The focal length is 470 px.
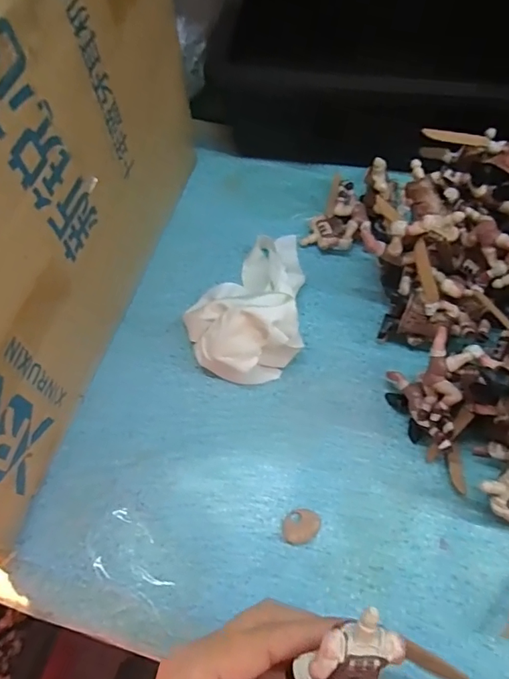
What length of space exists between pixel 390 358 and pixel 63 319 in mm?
232

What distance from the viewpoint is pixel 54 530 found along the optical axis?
0.31 metres

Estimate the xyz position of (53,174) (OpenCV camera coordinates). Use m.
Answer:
(-0.104, -0.085, 0.245)

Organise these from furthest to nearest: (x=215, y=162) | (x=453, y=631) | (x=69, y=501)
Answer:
(x=215, y=162) → (x=69, y=501) → (x=453, y=631)

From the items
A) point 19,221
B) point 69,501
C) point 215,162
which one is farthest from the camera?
point 215,162

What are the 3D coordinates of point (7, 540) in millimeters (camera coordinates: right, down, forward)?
(-147, 120, 282)

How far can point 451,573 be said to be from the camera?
29.6cm

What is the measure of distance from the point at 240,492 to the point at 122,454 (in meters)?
0.09

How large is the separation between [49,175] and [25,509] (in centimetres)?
20.5

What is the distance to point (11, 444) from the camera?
0.27m

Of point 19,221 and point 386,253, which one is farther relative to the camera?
point 386,253

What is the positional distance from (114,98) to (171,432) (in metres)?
0.22

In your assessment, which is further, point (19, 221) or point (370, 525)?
point (370, 525)

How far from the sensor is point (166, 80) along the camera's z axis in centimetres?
35.0

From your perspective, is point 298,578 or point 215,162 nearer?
point 298,578

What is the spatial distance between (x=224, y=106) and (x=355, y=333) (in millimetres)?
243

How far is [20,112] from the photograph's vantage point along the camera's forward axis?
0.696ft

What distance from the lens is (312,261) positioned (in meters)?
0.40

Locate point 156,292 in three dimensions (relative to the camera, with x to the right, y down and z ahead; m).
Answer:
(-0.081, -0.038, 0.392)

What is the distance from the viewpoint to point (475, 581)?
0.964ft

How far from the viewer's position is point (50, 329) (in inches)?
11.17

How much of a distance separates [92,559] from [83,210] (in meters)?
0.22

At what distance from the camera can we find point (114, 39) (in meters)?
0.27
